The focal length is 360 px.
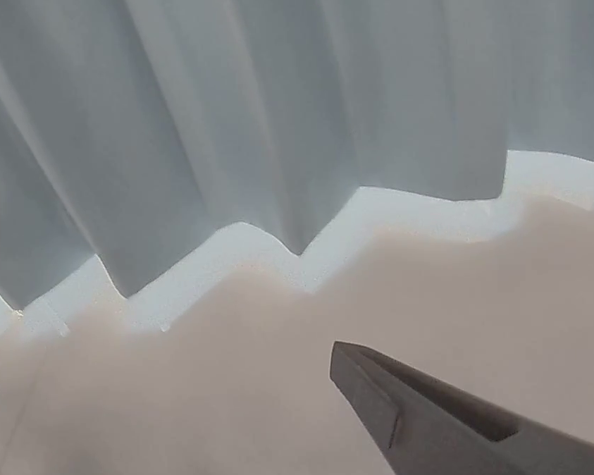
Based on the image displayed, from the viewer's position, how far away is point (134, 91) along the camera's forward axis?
32.6cm

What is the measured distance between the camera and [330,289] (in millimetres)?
408

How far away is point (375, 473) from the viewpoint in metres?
0.278

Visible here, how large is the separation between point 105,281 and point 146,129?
26.4 centimetres

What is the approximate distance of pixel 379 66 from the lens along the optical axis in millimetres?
360

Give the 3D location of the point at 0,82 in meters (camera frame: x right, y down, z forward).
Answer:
(-0.258, -0.137, 0.233)

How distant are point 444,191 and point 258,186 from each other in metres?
0.220

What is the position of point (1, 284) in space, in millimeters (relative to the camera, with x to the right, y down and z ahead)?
(-383, 78, 384)

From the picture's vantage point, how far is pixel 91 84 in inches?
11.50

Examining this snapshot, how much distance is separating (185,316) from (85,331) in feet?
0.484

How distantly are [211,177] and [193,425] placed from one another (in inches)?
10.36

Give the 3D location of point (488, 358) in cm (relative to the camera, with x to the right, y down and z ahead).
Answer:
(17.3, 10.7, 32.5)

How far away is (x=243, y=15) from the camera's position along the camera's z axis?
10.49 inches

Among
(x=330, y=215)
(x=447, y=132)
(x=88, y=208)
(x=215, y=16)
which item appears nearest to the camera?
(x=215, y=16)

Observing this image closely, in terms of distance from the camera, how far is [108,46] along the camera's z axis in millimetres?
290

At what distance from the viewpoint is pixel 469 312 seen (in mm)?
355

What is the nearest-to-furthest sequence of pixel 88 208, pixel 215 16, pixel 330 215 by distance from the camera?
pixel 215 16 < pixel 88 208 < pixel 330 215

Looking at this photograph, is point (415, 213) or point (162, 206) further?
point (415, 213)

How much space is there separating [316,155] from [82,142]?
9.62 inches

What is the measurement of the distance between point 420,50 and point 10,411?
2.003 ft

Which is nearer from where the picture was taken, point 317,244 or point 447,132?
point 447,132

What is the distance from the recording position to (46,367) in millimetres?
392

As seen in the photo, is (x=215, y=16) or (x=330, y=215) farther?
(x=330, y=215)
